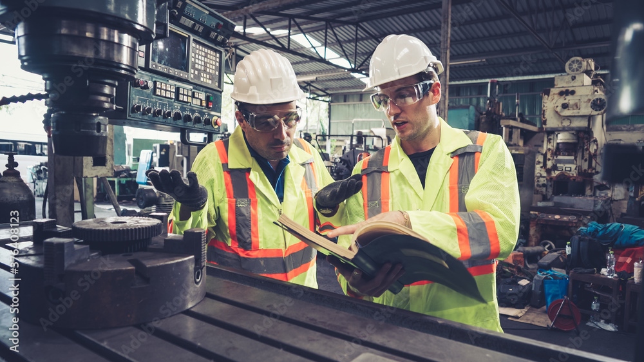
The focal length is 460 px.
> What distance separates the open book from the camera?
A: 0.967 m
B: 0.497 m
A
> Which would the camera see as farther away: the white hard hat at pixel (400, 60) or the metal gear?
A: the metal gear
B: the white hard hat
B
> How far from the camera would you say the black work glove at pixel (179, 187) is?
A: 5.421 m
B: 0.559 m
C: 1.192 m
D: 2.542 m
C
